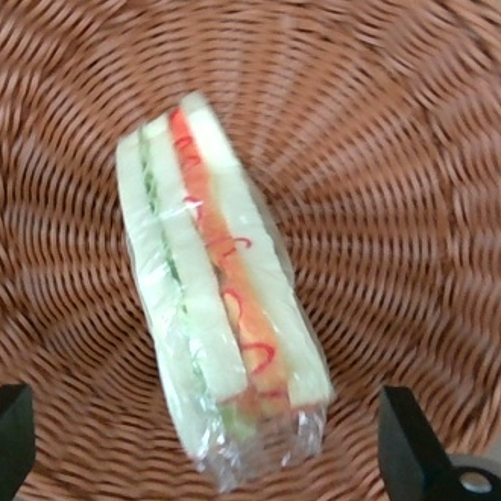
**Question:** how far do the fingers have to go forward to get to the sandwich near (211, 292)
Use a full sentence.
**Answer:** In the gripper's forward direction, the gap from the tips to the sandwich near (211, 292) measures 2.3 cm.

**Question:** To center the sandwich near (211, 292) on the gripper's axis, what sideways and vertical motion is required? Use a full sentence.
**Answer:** Aligning the claw with the sandwich near (211, 292) in the tool frame takes 0.1 cm to the left and 2.2 cm up.

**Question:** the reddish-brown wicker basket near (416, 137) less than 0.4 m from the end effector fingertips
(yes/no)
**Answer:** yes

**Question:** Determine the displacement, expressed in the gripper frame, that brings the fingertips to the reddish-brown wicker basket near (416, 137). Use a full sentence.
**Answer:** In the end effector's own frame, reaching the reddish-brown wicker basket near (416, 137) takes a move of 9.0 cm to the right, 6.5 cm up and 12.8 cm forward.

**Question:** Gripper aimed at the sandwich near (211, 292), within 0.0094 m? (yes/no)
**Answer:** no

